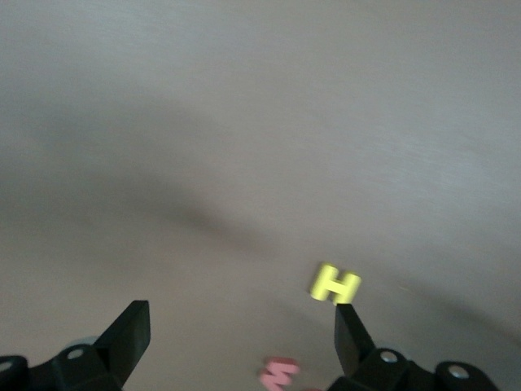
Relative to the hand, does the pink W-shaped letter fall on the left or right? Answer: right
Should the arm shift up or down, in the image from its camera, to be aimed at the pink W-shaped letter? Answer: down
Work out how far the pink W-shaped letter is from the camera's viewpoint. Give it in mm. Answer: 279
